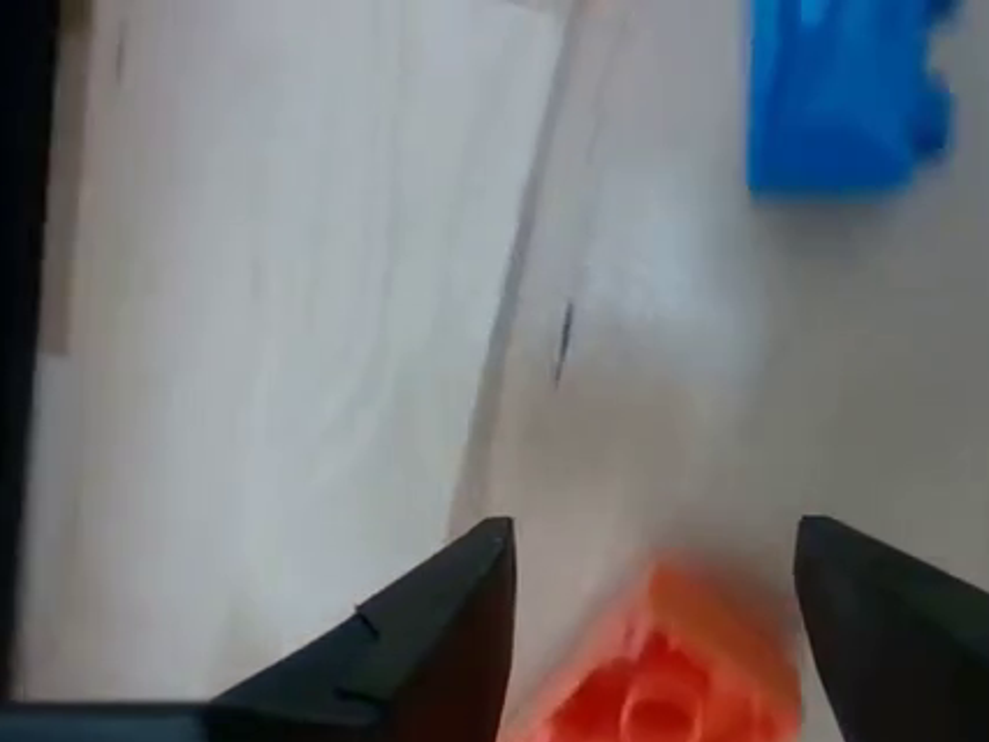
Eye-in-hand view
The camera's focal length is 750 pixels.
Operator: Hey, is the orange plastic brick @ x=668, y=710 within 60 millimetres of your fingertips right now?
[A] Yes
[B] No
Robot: A
